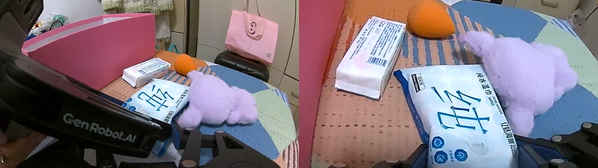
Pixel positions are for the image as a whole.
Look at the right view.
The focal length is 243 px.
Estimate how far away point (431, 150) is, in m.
0.14
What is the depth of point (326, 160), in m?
0.14
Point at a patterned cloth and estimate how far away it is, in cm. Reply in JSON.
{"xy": [357, 121], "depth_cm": 16.7}
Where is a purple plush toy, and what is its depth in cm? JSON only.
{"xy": [522, 76], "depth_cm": 19.5}
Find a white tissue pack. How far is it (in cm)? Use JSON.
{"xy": [371, 53], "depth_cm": 18.7}
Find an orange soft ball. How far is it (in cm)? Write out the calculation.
Pixel: (430, 19)
Edges: (406, 17), (451, 17)
Apparent span = 451 − 406 = 45 px
Real span ≈ 4.7 cm
Depth = focal length × real span ÷ apparent span = 243 × 4.7 ÷ 45 = 25.4 cm
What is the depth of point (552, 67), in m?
0.21
